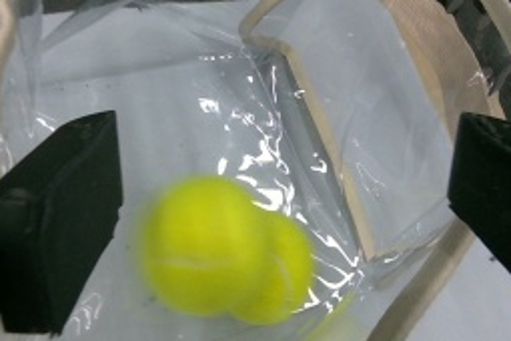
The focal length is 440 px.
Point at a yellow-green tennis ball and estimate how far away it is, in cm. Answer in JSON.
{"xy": [277, 299], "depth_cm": 24.3}
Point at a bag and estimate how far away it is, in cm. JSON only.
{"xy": [295, 91], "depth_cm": 37.2}
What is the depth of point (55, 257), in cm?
6.7
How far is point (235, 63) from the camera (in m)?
0.37
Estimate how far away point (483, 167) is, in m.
0.08
